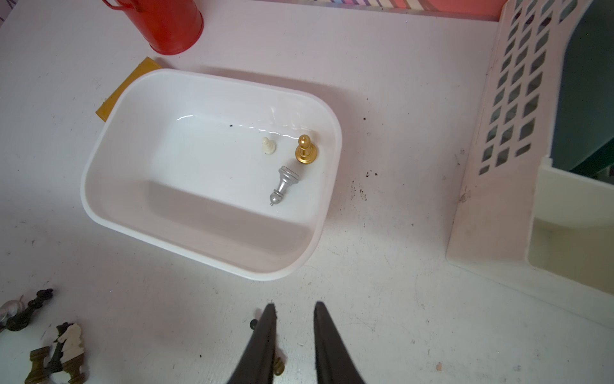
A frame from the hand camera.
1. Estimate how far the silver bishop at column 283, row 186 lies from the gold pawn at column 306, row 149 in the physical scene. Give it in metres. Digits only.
0.048
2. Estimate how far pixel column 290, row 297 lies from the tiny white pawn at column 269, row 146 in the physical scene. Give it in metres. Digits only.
0.162
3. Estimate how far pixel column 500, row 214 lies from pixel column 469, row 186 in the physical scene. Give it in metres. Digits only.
0.062
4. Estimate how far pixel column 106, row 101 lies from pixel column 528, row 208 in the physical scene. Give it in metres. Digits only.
0.473
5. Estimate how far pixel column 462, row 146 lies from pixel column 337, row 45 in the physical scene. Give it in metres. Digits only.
0.202
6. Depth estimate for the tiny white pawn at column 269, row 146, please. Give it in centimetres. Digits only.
26.3
